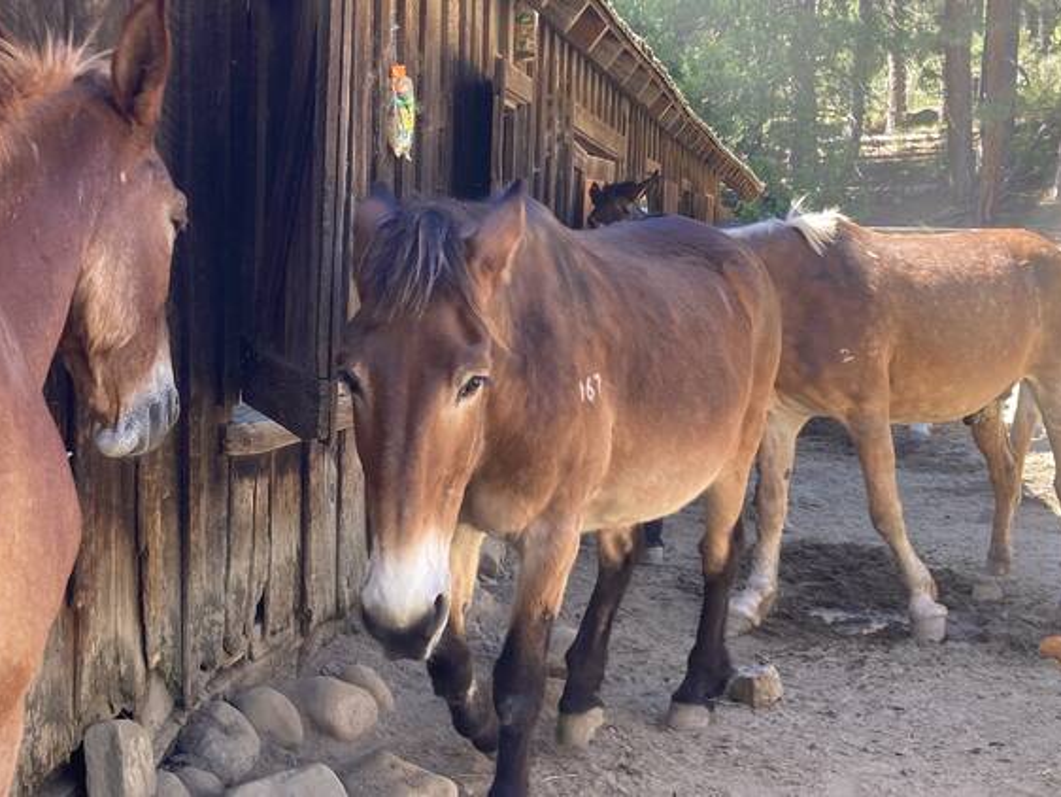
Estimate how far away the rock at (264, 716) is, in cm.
399.4
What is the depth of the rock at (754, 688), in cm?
498.0
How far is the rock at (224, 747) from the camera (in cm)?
372.1
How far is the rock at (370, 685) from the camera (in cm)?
447.3
